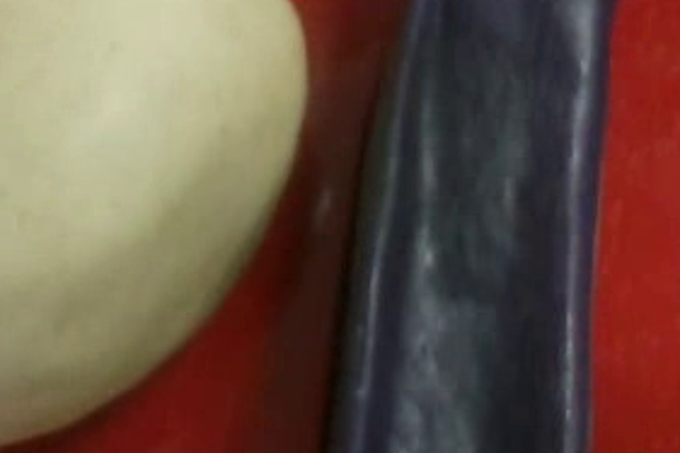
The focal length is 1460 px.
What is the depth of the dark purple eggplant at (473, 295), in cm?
17.6
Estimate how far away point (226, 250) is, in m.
0.205
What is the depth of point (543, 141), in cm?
17.9
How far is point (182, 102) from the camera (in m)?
0.183
